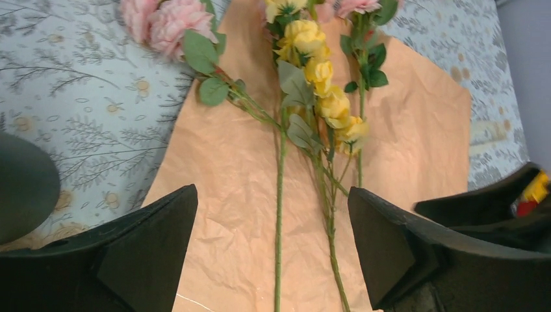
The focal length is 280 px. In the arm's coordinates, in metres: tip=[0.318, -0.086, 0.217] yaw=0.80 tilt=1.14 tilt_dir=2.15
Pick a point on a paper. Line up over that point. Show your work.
Paper: at (221, 157)
Spot straight below the gripper: (199, 208)
Offset right in the picture ≈ 0.021 m
Offset up in the picture ≈ 0.061 m
Picture right, in the arm's axes = (cos(yaw), sin(yaw)) = (cos(0.80), sin(0.80)) = (0.697, 0.717)
Picture up, in the arm's axes = (-sin(yaw), cos(yaw)) = (-0.717, 0.697)
Move = offset right × picture right + offset up × picture up = 0.021 × (0.697, 0.717) + 0.061 × (-0.717, 0.697) = (-0.029, 0.058) m
Goal = tip + move = (0.318, -0.086) + (-0.029, 0.058) = (0.289, -0.028) m
Length of the move = √((-0.029)² + 0.058²) = 0.065 m
Lined up before the move (within 0.02 m)? 0.065 ≥ 0.02, so no
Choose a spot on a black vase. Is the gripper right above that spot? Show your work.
Black vase: at (29, 175)
Spot straight below the gripper: (199, 208)
Offset right in the picture ≈ -0.140 m
Offset up in the picture ≈ 0.018 m
Picture right, in the arm's axes = (cos(yaw), sin(yaw)) = (cos(0.80), sin(0.80)) = (0.697, 0.717)
Picture up, in the arm's axes = (-sin(yaw), cos(yaw)) = (-0.717, 0.697)
Move = offset right × picture right + offset up × picture up = -0.140 × (0.697, 0.717) + 0.018 × (-0.717, 0.697) = (-0.110, -0.088) m
Goal = tip + move = (0.318, -0.086) + (-0.110, -0.088) = (0.208, -0.174) m
Length of the move = √((-0.110)² + (-0.088)²) = 0.141 m
Lined up (within 0.02 m)? 0.141 ≥ 0.02, so no
